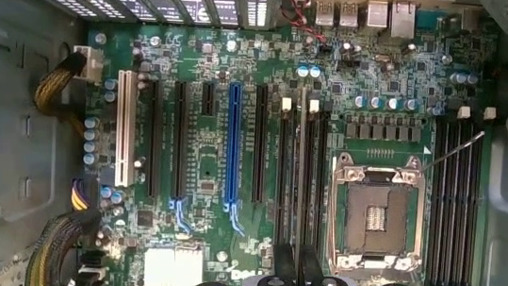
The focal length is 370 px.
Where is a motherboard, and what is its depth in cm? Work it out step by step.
Pixel: (236, 143)
Edges: (85, 173), (488, 155)
Span in pixels = √((488 - 85)² + (173 - 155)²) = 403 px
Actual span ≈ 32.0 cm
Depth = focal length × actual span / span in pixels = 370 × 32.0 / 403 = 29.4 cm
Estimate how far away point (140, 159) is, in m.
0.286
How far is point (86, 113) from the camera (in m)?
0.285
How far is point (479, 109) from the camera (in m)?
0.293
